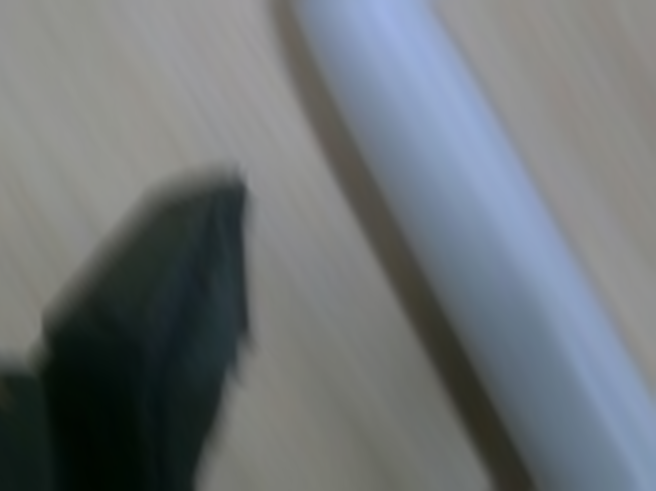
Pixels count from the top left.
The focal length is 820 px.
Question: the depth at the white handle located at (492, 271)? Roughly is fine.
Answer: 0.14 m

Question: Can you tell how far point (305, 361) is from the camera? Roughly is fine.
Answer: 0.16 m

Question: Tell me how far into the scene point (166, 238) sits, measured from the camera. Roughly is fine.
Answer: 0.08 m

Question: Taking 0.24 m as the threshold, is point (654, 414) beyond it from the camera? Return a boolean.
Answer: False

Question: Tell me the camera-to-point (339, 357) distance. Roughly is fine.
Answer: 0.16 m

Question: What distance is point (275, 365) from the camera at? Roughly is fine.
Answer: 0.16 m

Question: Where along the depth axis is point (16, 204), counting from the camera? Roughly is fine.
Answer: 0.16 m

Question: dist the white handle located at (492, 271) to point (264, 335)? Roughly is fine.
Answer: 0.05 m

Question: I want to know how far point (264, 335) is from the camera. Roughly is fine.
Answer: 0.16 m

